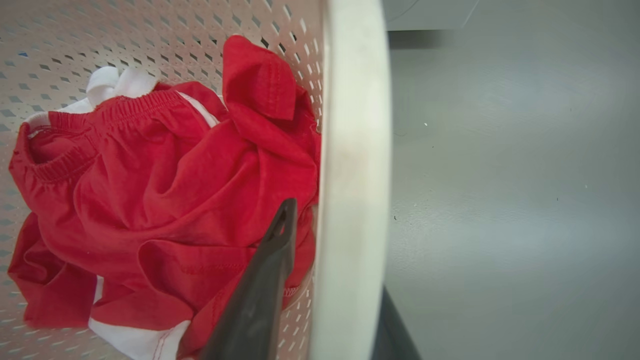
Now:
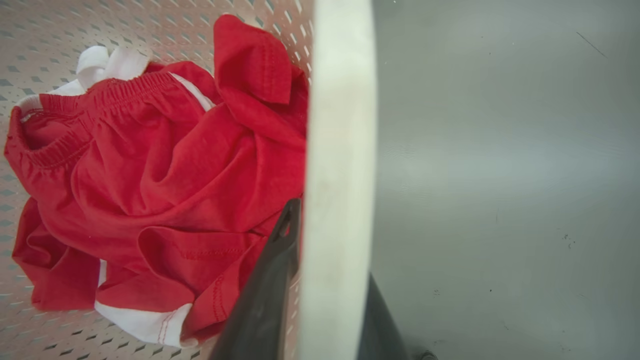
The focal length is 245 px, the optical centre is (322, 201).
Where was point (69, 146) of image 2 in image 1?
moved
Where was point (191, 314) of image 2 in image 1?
moved
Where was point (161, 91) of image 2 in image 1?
moved
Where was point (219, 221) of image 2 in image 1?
moved
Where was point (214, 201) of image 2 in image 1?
moved
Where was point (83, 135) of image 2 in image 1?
moved
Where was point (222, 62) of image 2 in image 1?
moved
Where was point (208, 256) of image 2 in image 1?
moved
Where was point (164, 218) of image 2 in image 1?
moved
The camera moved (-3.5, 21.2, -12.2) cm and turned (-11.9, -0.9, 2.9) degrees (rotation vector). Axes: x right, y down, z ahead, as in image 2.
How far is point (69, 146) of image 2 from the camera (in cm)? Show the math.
Match in image 1: it moved, so can't triangulate
Depth ≈ 14.9 cm
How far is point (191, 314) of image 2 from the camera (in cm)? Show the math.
Match in image 1: it moved, so can't triangulate
Depth ≈ 14.1 cm
